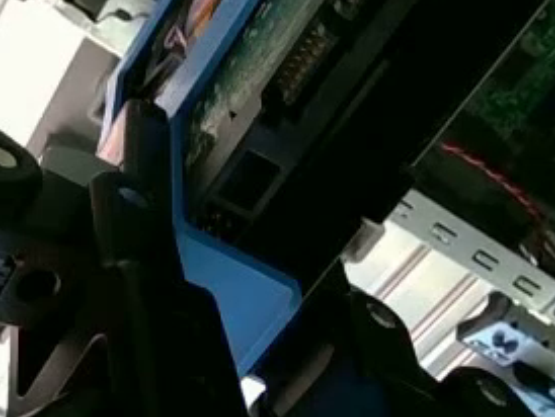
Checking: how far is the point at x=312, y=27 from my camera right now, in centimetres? 13.1 cm
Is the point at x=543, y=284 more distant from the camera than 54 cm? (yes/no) No
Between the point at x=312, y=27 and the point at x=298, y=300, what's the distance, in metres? 0.045 m
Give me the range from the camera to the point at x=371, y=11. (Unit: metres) 0.128 m
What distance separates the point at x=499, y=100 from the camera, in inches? 18.5 in
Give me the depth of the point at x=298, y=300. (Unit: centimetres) 13.6 cm
